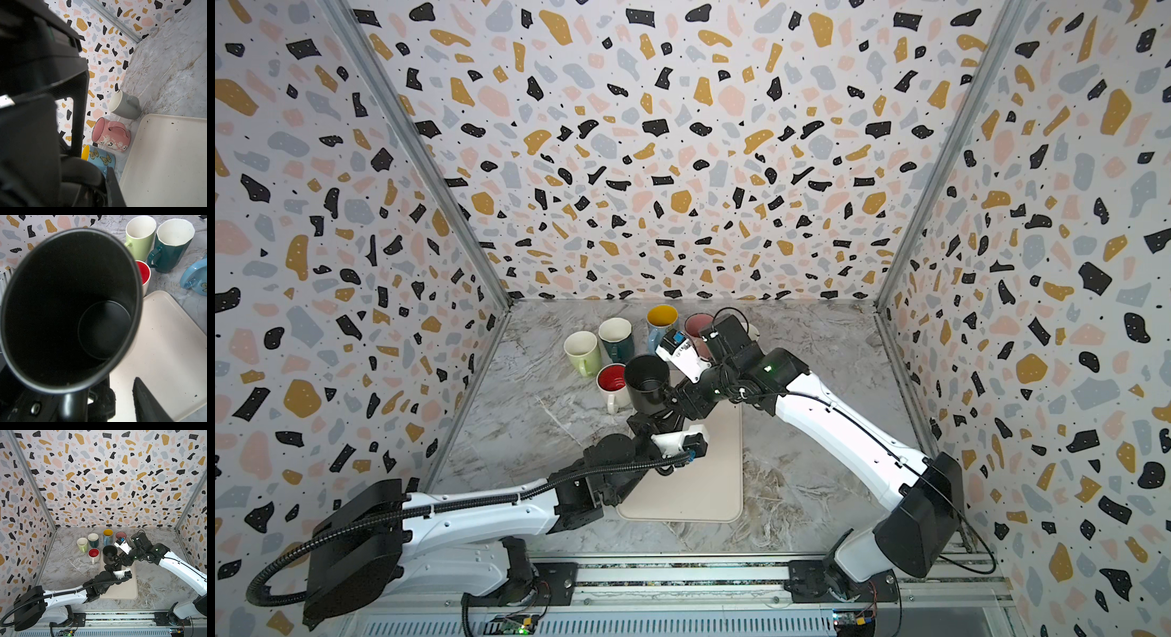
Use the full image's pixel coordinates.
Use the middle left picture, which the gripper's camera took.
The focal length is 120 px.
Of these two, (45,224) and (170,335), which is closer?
(170,335)

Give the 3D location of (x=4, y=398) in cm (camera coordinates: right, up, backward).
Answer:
(-7.1, -5.4, -8.4)

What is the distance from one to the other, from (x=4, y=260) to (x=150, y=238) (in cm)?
60.5

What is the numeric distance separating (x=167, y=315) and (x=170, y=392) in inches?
7.24

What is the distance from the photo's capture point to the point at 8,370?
0.279 feet

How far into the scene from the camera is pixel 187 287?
1.054ft

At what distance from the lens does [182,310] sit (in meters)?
0.317

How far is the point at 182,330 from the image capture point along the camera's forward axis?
1.026 ft

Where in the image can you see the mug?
(69, 304)

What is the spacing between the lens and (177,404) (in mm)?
268

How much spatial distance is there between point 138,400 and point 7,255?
0.694 m

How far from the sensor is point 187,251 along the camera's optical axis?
38.4 centimetres

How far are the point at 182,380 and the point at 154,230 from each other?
36.5 cm

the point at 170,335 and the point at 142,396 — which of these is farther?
the point at 170,335

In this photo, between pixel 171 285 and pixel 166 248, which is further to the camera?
pixel 171 285

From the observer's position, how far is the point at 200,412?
259mm

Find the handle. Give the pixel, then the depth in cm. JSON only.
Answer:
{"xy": [73, 403], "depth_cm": 5.9}

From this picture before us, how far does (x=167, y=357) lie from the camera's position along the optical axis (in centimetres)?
30.2

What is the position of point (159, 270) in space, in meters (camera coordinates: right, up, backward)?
(0.177, 0.141, -0.364)
